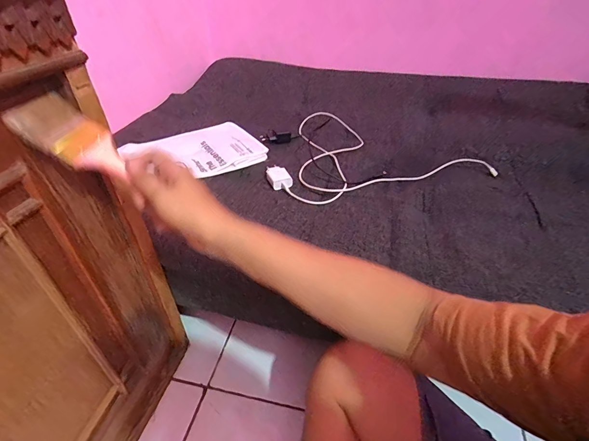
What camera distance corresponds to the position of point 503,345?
0.27 m

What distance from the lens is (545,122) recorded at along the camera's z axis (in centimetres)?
93.3

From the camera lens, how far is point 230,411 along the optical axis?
2.097 feet

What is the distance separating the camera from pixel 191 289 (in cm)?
62.4

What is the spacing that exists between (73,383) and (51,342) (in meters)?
0.09

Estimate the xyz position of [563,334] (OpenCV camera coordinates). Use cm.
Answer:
(20.6, 8.8, 25.2)

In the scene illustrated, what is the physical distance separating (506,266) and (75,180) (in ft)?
2.09

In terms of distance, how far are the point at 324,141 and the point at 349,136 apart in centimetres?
7.6

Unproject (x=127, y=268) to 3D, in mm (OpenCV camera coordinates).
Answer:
(-272, 79, 533)

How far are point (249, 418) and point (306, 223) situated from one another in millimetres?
393

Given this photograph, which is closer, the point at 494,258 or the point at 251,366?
the point at 494,258

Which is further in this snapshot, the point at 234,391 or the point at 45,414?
the point at 234,391

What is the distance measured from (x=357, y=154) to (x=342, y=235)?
11.72 inches

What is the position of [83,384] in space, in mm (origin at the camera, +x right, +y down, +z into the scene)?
(-303, 235, 470)

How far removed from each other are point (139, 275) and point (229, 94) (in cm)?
70.4

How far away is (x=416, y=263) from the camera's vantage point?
1.731ft

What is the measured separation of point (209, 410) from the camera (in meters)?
0.64

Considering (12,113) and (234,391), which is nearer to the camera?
(12,113)

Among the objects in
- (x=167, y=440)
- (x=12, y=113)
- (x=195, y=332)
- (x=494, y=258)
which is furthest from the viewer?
(x=195, y=332)

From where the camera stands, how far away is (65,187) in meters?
0.40

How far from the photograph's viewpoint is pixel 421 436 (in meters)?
0.43

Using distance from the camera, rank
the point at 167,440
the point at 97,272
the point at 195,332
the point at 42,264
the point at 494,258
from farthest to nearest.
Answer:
the point at 195,332 > the point at 167,440 > the point at 494,258 > the point at 97,272 > the point at 42,264

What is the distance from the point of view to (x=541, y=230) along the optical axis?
60.7 cm
